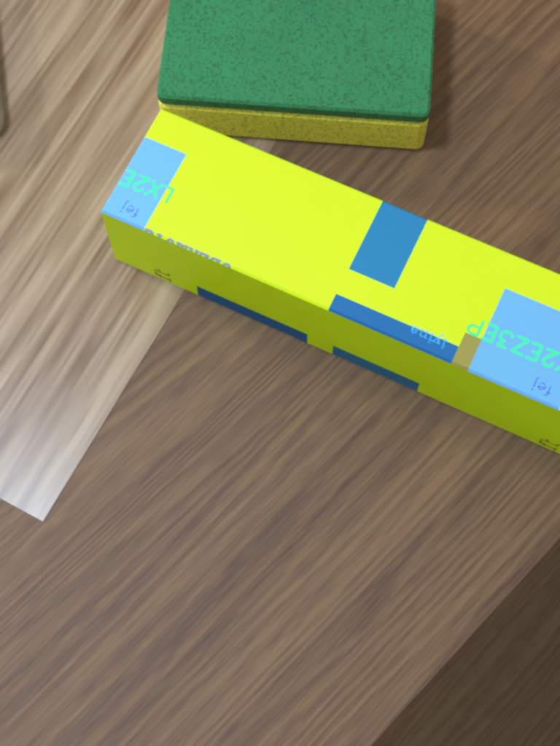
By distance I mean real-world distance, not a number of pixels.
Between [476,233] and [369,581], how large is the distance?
148 millimetres

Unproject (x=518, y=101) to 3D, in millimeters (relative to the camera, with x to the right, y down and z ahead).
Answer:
(100, -114, 510)

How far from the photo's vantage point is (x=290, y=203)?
0.447 metres

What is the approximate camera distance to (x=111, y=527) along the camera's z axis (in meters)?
0.449

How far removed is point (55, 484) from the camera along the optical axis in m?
0.454

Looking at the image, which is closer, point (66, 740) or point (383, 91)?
point (66, 740)

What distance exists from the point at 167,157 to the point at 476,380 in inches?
5.55

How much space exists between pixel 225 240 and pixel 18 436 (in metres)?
0.109

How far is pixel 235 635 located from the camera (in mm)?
435

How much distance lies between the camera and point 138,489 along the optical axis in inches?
17.86

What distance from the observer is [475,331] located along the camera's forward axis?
429 mm

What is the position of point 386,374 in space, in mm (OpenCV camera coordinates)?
(40, 0, 464)

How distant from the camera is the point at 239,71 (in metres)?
0.483

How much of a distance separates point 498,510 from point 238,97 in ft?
0.619

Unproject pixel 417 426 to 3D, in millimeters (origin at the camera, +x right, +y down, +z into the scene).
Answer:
(52, 20, 461)

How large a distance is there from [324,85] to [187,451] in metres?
0.154

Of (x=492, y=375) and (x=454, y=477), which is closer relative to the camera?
(x=492, y=375)

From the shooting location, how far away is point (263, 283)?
1.438 feet

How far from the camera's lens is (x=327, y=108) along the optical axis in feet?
1.568

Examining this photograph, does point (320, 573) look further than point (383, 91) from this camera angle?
No

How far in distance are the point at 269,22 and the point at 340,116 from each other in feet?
0.163
